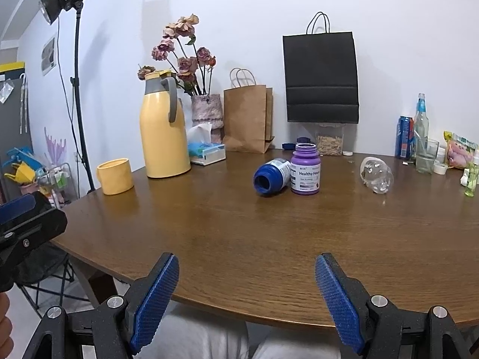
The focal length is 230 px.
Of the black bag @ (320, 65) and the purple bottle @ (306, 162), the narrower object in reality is the purple bottle.
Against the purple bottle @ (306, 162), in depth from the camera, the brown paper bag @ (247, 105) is farther.
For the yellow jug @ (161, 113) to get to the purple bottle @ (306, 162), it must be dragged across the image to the right.
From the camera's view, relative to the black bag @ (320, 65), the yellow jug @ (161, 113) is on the left.
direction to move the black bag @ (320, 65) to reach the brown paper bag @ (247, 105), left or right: left
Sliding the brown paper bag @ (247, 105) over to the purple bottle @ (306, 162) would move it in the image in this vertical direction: down.
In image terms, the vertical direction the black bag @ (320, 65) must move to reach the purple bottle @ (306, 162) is down.
